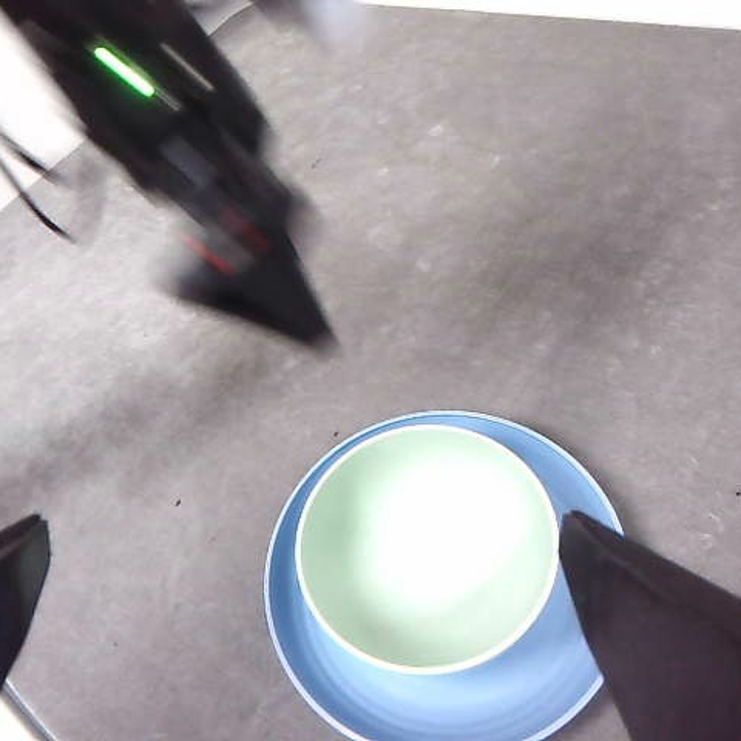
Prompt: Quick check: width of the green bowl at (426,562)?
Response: Approximately 13.8 centimeters

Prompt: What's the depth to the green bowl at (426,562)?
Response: Approximately 40.8 centimeters

